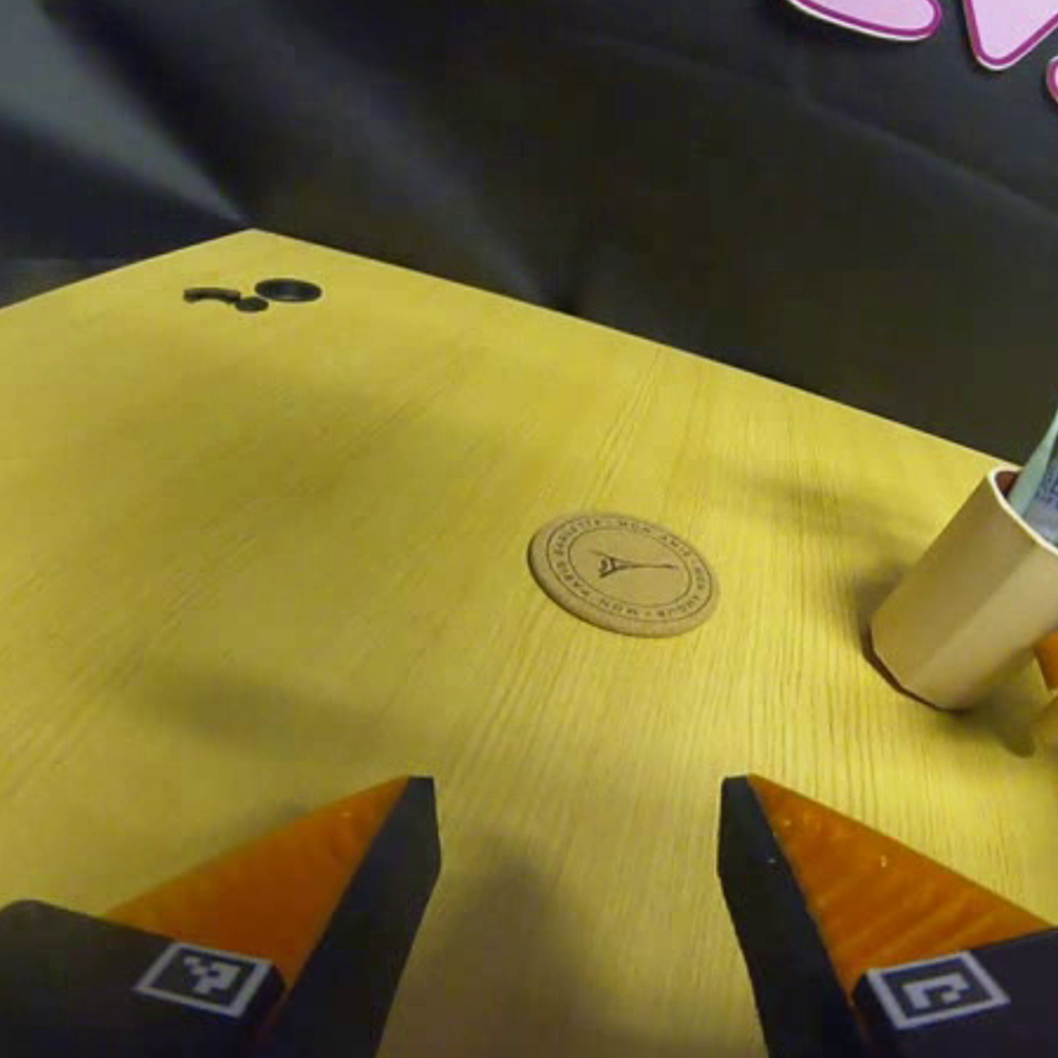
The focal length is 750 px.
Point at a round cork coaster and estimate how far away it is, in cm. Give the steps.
Position in the image: (625, 571)
Edges: (529, 551), (717, 598)
Span in pixels = sqrt((717 - 529)^2 + (598 - 551)^2) = 194 px
True span ≈ 8.9 cm
Depth = focal length * true span / span in pixels = 750 * 8.9 / 194 = 34.4 cm
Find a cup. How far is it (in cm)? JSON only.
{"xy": [974, 594], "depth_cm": 27.4}
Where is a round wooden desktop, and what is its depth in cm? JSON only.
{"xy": [31, 606], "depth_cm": 21.7}
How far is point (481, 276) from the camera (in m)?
0.654
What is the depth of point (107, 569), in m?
0.248
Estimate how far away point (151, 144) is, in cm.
57.1
